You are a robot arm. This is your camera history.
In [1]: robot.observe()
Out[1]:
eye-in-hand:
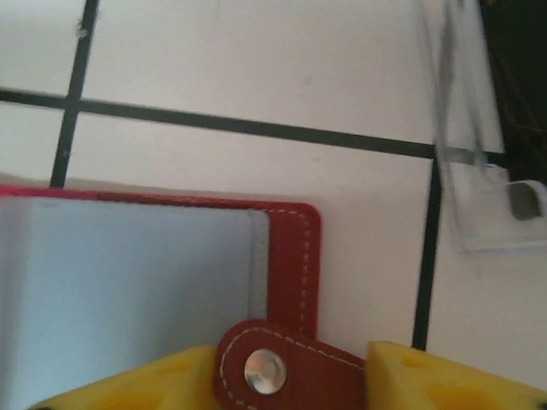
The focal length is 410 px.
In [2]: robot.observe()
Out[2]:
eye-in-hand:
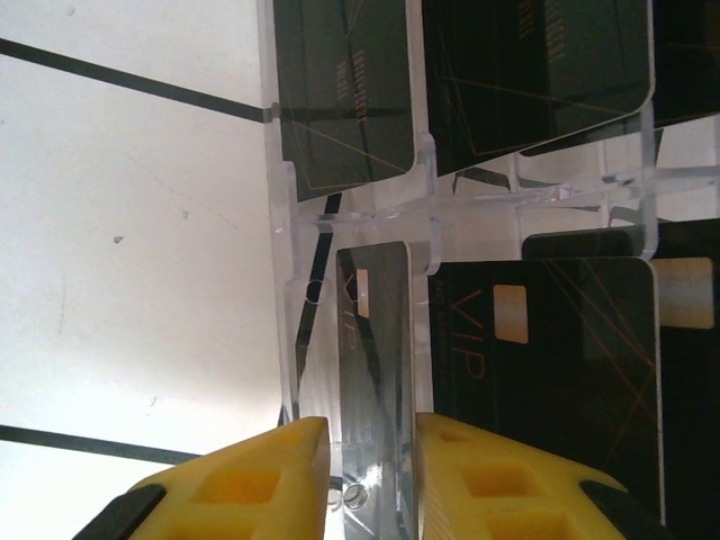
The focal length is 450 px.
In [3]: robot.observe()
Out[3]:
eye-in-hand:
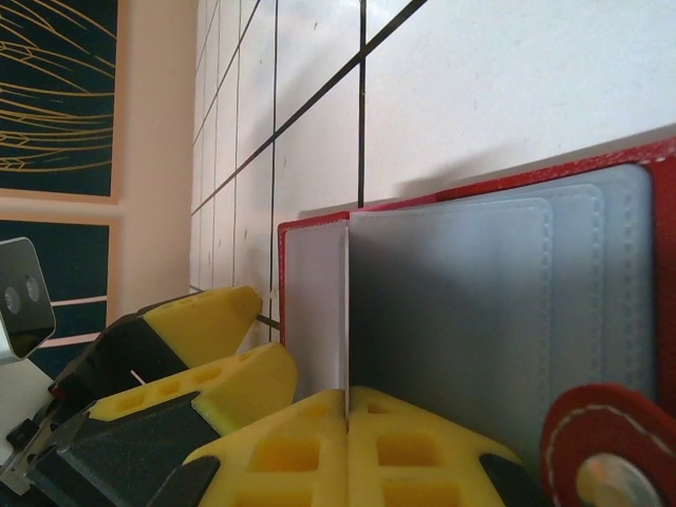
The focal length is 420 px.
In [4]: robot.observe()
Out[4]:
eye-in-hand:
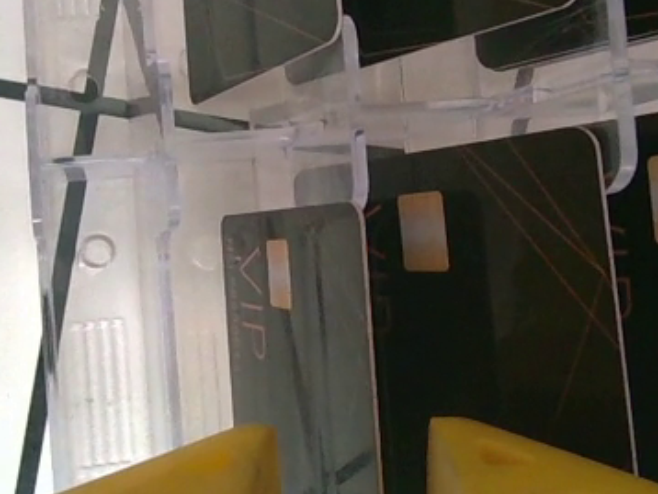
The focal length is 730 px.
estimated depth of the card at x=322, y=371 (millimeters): 113
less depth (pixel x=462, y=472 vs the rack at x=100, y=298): pixel x=462, y=472
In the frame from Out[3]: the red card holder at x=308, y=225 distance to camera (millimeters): 151
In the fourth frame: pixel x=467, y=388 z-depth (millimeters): 94
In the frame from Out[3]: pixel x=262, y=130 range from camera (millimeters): 247
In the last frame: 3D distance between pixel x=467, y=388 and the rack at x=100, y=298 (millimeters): 94
